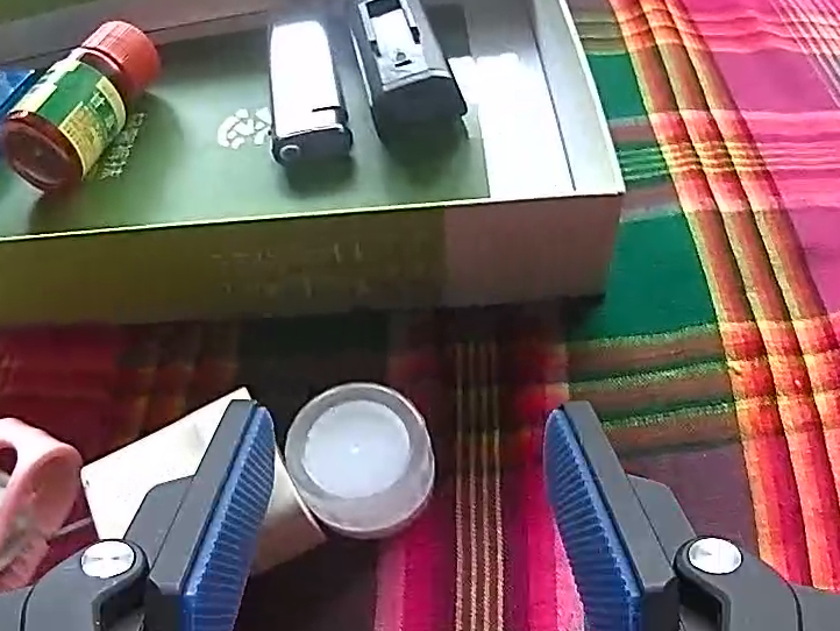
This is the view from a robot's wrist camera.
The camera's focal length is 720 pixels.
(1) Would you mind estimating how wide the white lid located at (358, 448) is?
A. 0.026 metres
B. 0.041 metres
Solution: A
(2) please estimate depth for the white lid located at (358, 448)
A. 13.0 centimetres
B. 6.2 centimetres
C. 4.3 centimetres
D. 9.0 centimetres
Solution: A
